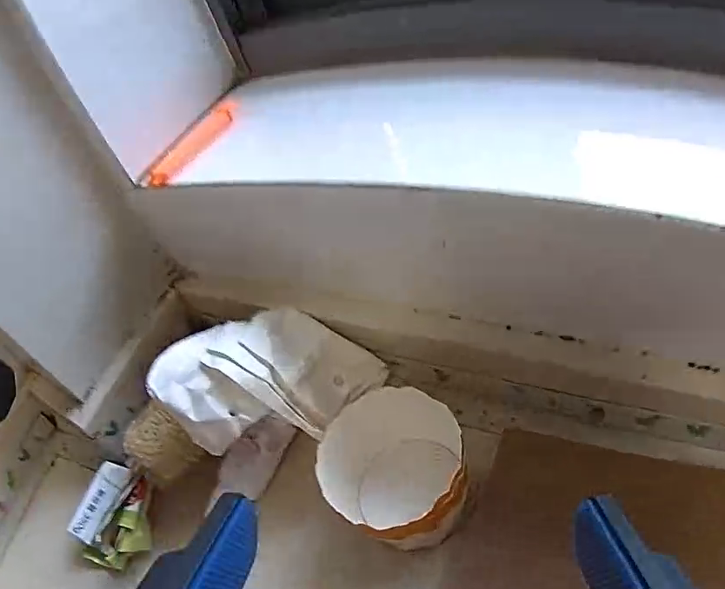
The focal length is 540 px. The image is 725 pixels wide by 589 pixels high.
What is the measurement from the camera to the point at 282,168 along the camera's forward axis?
0.744ft

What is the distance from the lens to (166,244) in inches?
11.87

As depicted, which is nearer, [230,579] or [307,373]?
[230,579]

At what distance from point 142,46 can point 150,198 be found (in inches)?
3.49

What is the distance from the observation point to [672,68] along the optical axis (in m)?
0.198

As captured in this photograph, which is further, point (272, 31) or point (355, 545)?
point (272, 31)

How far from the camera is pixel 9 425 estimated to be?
30.1 centimetres

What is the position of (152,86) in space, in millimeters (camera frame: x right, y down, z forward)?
(-120, -120, 271)

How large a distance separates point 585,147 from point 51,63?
0.249 meters

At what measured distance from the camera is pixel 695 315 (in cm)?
16.4

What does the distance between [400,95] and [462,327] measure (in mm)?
113

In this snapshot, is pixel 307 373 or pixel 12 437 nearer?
pixel 307 373

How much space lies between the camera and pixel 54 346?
0.259 metres

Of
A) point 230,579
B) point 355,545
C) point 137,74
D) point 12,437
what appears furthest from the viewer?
point 12,437

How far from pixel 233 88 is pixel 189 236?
10.9cm

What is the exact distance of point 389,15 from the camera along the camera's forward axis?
0.838 ft

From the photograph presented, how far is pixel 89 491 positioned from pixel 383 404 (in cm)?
18.8

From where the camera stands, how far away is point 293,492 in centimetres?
24.3

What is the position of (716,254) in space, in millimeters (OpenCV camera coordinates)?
(113, -16, 144)

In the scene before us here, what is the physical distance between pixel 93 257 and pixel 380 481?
0.667 feet

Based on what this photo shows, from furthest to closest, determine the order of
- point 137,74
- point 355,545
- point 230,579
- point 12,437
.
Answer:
1. point 12,437
2. point 137,74
3. point 355,545
4. point 230,579

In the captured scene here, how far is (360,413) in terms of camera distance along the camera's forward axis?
20.4cm

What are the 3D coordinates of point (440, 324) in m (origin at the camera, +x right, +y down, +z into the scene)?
(0.034, 0.013, 0.234)
